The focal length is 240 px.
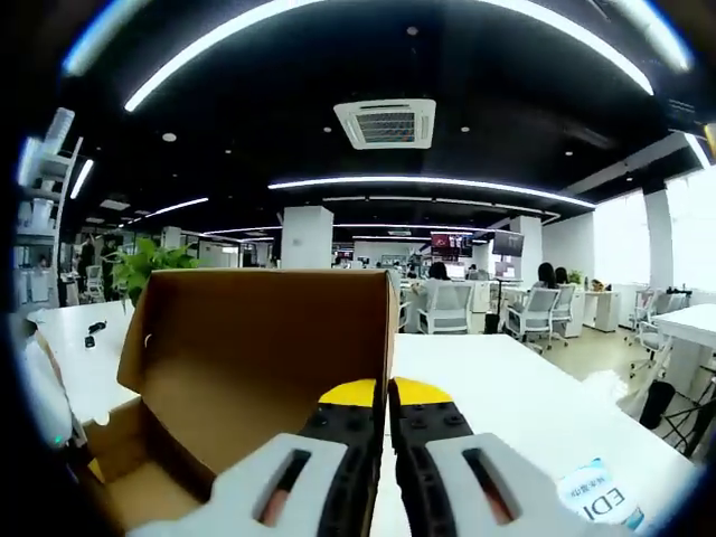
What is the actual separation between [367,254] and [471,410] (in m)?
4.49

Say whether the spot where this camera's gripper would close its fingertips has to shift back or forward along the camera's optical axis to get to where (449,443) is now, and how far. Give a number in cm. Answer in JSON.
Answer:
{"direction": "back", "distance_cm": 7.3}

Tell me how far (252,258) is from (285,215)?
1.25m

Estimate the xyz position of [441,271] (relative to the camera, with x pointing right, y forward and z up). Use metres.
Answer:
(0.795, 2.849, 0.021)

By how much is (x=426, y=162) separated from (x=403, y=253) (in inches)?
76.12

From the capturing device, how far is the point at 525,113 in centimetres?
187.6

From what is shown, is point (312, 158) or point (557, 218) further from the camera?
point (557, 218)

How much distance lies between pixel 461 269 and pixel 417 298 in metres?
0.94

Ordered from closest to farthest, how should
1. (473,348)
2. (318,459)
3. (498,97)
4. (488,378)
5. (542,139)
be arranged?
(318,459), (488,378), (473,348), (498,97), (542,139)

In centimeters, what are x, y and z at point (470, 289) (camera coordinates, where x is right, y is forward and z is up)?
(101.7, 242.9, -17.7)

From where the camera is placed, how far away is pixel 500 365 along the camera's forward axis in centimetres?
56.5

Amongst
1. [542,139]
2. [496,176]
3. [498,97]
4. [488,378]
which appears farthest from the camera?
[496,176]

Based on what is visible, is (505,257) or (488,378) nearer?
(488,378)

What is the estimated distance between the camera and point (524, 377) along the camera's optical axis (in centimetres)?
46.8

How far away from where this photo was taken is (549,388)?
1.257 ft

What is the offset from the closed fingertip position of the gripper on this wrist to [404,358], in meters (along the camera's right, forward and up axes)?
(0.068, 0.523, -0.193)

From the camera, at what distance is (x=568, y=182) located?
3170mm

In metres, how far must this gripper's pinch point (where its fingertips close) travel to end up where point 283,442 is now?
0.09

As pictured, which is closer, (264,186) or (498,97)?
(498,97)

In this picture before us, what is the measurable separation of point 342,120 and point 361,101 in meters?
0.34

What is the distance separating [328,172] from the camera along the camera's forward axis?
3.71 meters

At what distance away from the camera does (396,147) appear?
256.2cm

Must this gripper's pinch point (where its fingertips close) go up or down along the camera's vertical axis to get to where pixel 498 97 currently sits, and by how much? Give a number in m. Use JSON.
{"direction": "up", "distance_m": 1.932}

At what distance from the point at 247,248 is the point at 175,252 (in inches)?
194.97

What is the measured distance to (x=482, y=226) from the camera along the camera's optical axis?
5140mm

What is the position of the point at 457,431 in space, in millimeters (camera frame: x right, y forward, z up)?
(27, 62, -53)

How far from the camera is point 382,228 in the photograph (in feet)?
16.82
